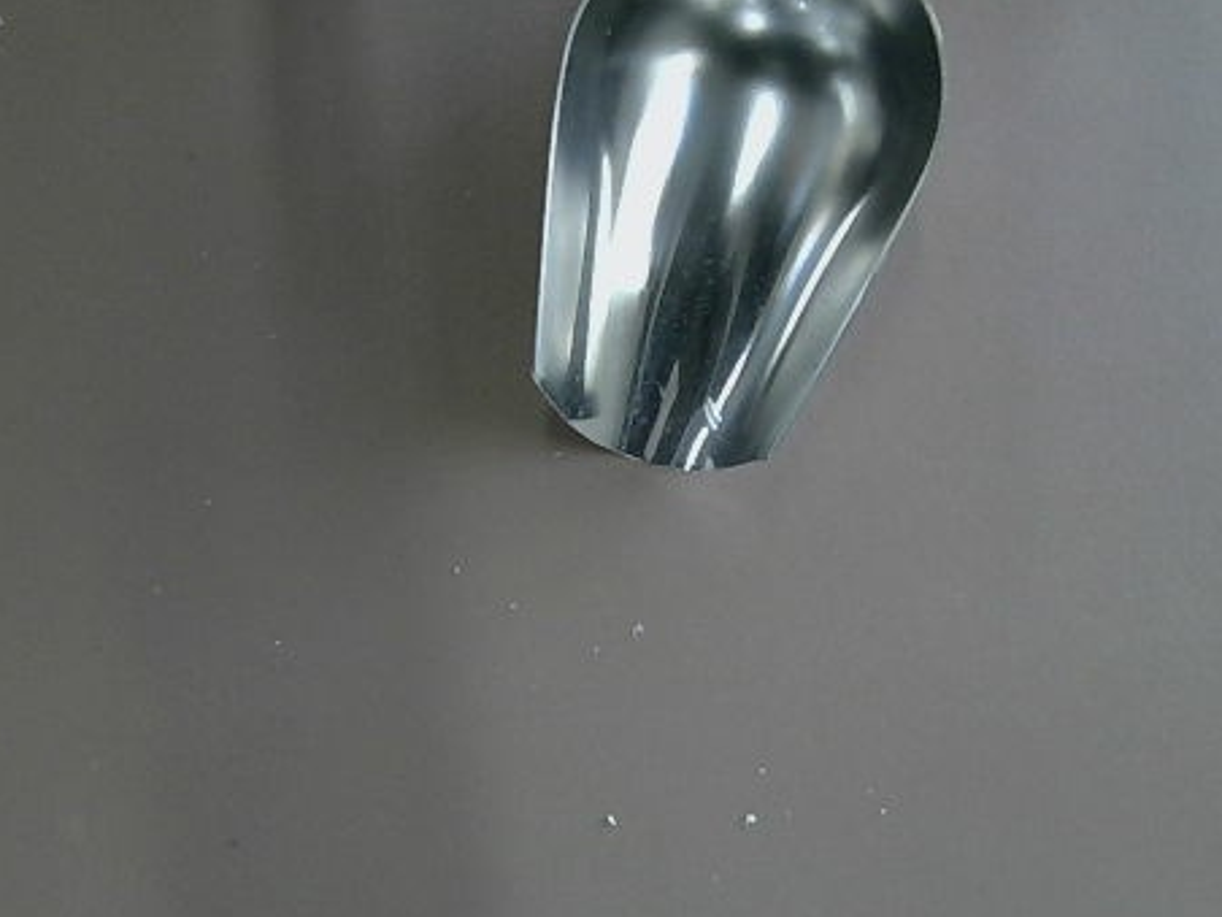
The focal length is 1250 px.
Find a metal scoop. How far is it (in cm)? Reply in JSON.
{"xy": [736, 223], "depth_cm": 33.1}
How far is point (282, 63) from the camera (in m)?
0.348
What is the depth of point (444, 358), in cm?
35.1
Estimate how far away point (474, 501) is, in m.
0.351
